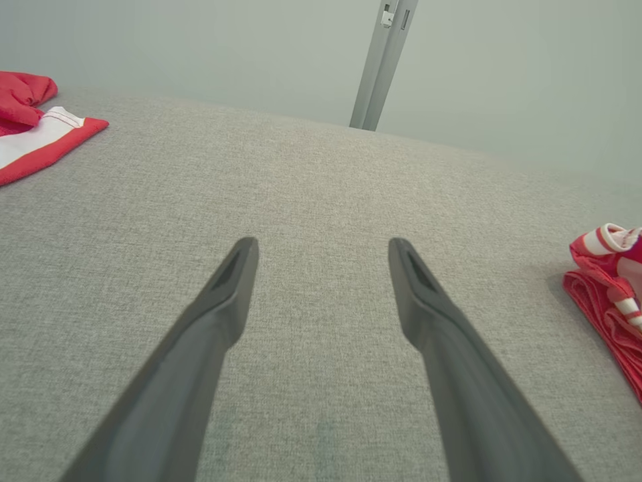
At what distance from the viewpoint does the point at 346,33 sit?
24.73 inches

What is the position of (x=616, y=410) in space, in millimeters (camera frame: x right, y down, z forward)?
(177, 101, 193)

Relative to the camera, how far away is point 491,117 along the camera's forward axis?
30.41 inches

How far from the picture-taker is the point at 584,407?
0.623 feet

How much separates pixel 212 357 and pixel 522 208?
35.9cm

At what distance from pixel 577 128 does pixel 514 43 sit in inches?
11.99

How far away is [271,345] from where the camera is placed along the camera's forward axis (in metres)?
0.18

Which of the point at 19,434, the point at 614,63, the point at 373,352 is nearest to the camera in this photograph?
the point at 19,434

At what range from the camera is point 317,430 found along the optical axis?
15.5cm

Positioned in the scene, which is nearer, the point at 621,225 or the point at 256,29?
the point at 621,225

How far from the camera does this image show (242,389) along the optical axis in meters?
0.16

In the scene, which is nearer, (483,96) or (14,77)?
(14,77)

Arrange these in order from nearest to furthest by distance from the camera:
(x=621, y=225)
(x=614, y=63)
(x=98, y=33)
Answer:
1. (x=621, y=225)
2. (x=98, y=33)
3. (x=614, y=63)

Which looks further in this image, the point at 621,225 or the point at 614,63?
the point at 614,63

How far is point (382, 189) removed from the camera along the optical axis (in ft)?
1.01

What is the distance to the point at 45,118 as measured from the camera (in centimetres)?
27.2

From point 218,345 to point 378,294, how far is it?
0.497ft

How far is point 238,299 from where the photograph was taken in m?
0.08

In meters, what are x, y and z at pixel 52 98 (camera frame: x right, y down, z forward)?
(-0.297, -0.157, 0.337)

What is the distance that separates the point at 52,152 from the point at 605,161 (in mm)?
1176

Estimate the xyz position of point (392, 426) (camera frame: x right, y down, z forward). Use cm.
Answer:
(3.5, 9.2, 16.3)

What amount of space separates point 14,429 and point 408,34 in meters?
0.78

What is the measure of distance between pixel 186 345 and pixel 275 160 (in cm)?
26.2
